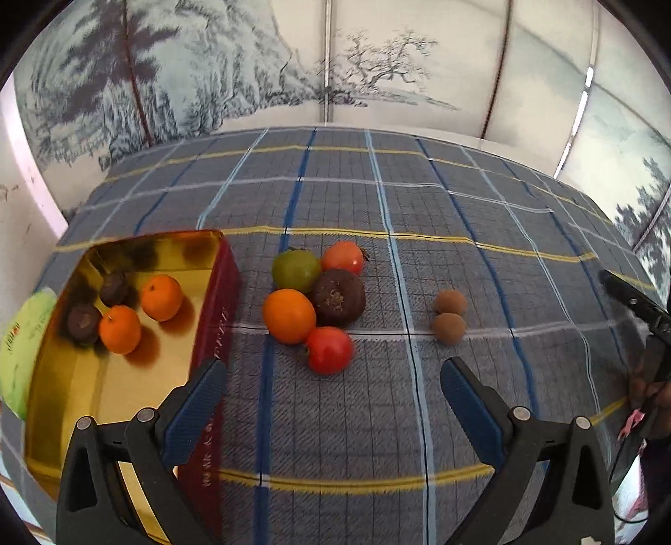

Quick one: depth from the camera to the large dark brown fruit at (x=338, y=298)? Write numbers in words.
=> one hundred seventy-nine millimetres
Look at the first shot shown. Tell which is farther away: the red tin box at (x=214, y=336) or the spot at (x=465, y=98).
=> the spot at (x=465, y=98)
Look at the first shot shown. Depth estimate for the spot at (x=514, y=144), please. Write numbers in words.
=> six hundred twenty-five millimetres
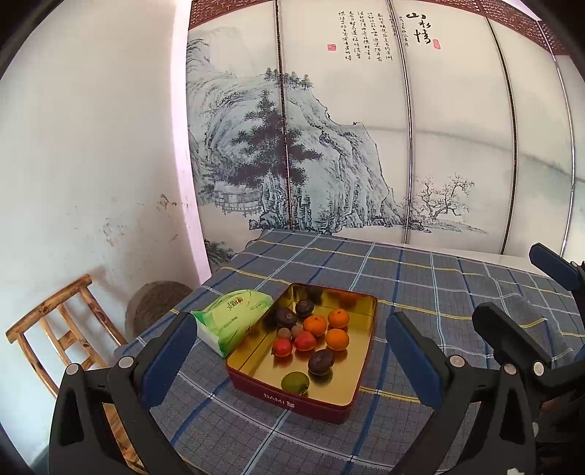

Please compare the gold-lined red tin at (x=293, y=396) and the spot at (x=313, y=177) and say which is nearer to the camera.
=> the gold-lined red tin at (x=293, y=396)
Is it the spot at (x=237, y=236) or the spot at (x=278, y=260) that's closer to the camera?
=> the spot at (x=278, y=260)
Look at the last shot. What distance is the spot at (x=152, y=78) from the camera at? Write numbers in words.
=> six hundred eighty millimetres
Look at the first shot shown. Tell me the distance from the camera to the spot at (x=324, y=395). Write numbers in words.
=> one hundred fifty-nine millimetres
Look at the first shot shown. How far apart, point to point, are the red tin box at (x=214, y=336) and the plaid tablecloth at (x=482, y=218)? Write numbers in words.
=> three hundred twenty-five millimetres
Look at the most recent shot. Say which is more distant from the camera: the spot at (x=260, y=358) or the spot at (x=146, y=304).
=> the spot at (x=146, y=304)
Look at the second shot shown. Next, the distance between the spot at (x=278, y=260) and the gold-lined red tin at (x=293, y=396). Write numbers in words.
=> four hundred seventy millimetres
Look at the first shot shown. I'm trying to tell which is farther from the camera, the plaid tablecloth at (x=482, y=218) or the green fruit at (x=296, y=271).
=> the plaid tablecloth
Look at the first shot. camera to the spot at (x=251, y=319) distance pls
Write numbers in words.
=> one hundred ninety-two millimetres
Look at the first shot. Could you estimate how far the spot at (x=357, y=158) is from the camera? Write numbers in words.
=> three hundred sixty-six millimetres
